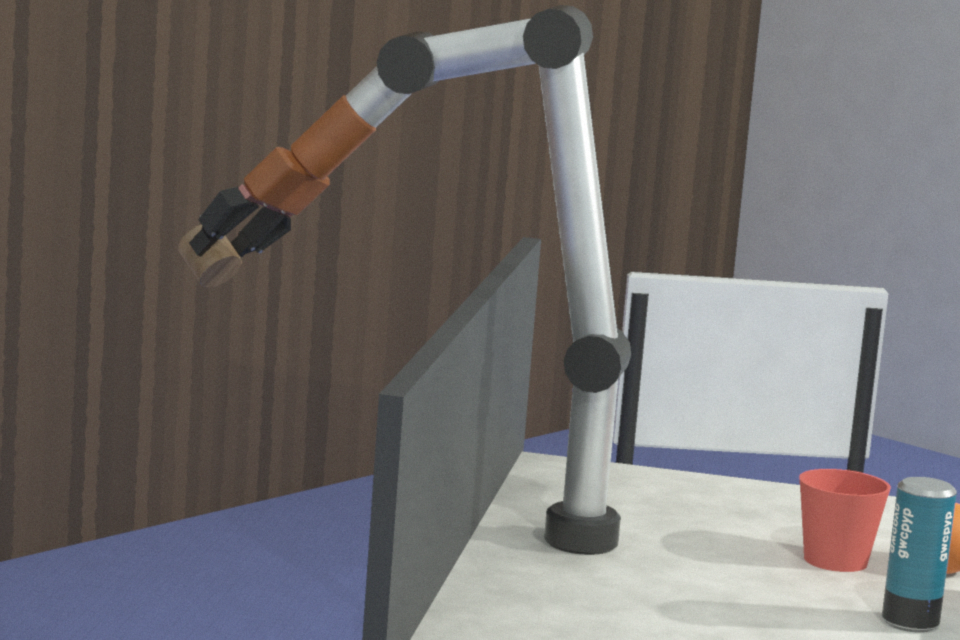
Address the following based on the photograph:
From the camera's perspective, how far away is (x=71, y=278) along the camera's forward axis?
4539mm

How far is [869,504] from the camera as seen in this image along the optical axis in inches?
85.66

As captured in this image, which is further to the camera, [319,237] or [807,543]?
[319,237]

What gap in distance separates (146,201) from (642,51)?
1.662 m

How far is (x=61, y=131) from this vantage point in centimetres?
444.5

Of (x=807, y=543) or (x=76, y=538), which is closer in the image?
(x=807, y=543)

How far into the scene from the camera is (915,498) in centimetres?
201.7

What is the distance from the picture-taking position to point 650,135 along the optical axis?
5.899 metres

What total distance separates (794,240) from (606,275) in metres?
4.092

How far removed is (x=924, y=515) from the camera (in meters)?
2.016

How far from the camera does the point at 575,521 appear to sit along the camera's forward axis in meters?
2.182

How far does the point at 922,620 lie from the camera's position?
2.038 metres

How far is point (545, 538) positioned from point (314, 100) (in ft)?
9.383

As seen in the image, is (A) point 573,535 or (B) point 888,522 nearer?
(A) point 573,535

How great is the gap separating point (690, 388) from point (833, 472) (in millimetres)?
1376

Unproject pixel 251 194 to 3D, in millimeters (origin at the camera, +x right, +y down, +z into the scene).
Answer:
(-223, -122, 2194)

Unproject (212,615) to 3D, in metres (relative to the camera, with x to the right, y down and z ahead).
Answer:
(-0.517, 0.571, 4.344)
